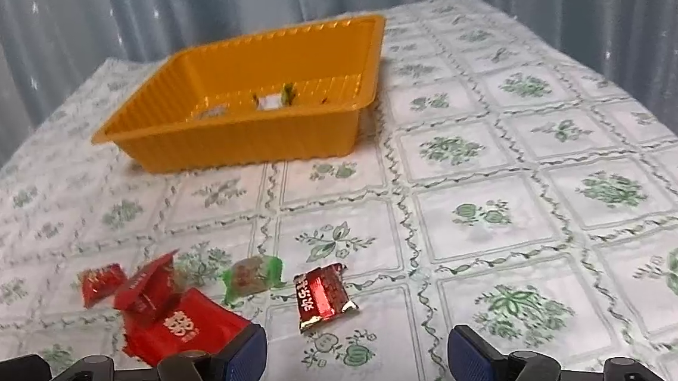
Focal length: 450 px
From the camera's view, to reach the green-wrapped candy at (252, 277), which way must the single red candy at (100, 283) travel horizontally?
Right
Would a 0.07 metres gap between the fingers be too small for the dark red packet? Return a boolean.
False
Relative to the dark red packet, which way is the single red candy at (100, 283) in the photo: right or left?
Left
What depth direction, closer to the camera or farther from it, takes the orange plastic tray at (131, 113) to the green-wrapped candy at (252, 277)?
Closer
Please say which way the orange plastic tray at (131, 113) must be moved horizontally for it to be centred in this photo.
Right
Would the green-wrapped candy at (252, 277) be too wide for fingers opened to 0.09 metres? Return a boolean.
False
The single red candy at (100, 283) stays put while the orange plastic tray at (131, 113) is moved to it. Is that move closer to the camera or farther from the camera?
Closer
